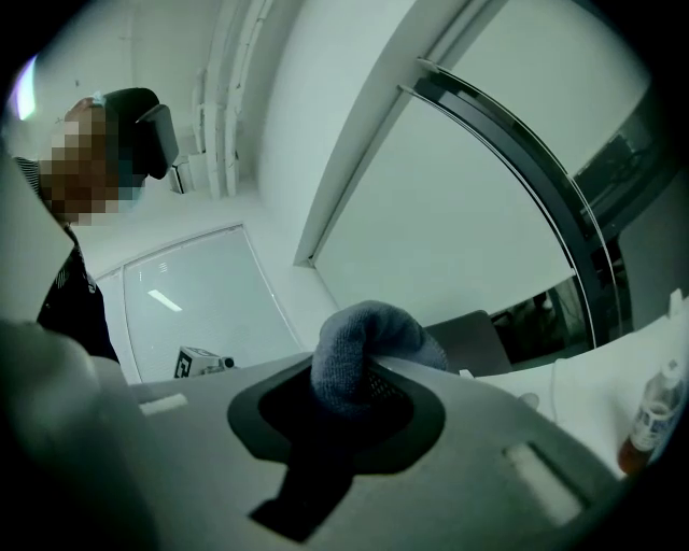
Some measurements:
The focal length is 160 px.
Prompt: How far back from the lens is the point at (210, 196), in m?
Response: 1.275 meters, roughly.

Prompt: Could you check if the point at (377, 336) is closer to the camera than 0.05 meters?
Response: no

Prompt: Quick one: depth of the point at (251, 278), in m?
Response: Somewhere near 1.151 meters.

